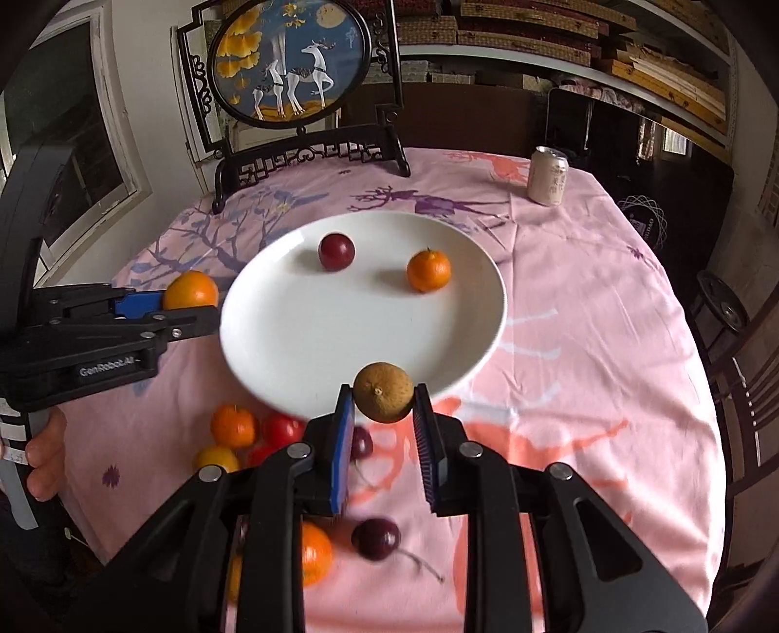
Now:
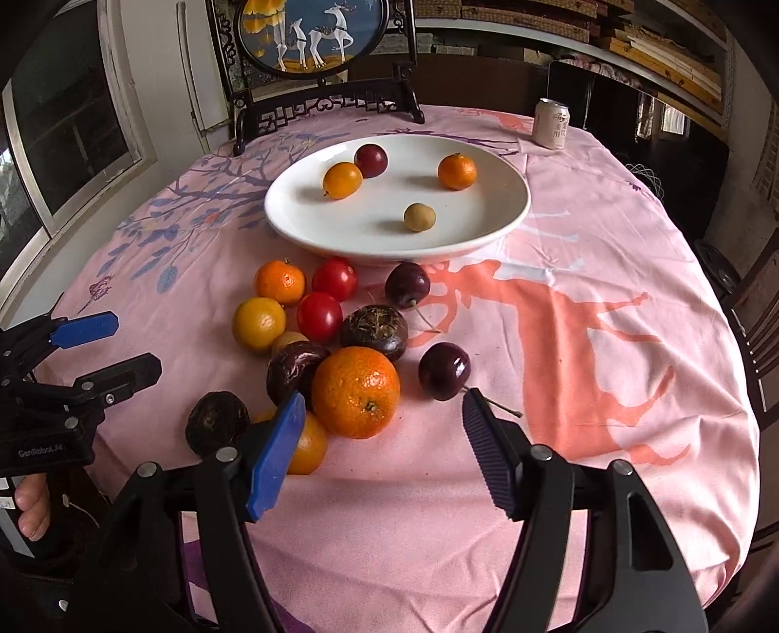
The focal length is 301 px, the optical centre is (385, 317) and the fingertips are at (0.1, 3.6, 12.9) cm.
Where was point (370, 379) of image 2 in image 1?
[300, 557]
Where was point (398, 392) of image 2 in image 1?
[331, 557]
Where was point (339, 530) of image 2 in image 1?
out of view
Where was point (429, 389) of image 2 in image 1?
[360, 554]
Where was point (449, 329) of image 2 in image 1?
[392, 486]
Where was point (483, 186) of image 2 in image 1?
[458, 285]
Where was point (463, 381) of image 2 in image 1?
[392, 548]
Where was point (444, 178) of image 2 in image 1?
[413, 281]
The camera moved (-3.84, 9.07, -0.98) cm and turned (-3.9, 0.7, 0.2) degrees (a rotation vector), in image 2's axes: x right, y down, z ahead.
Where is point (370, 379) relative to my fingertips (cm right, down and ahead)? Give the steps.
Same point in image 1: (300, 557)
Lens distortion: too large to triangulate
Depth ≈ 13.4 cm
Right of the camera = (x - centre x) · depth / focal length = (370 - 385) · 13.4 / 301 = -0.7 cm
Down from the camera = (y - centre y) · depth / focal length = (379 - 317) · 13.4 / 301 = 2.8 cm
From the fingertips = (right, down, depth) - fingertips = (-0.7, 2.8, 13.4) - (0.1, 3.6, 12.9) = (-0.8, -0.8, 0.5) cm
Between the fingers? maybe
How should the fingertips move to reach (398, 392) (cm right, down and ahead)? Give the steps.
Same point in image 1: (331, 557)
Lens distortion: too large to triangulate
Depth ≈ 14.2 cm
Right of the camera = (x - centre x) · depth / focal length = (398 - 385) · 14.2 / 301 = 0.6 cm
Down from the camera = (y - centre y) · depth / focal length = (392 - 317) · 14.2 / 301 = 3.5 cm
From the fingertips = (right, down, depth) - fingertips = (0.6, 3.5, 14.2) - (0.1, 3.6, 12.9) = (0.5, -0.1, 1.3) cm
Between the fingers? maybe
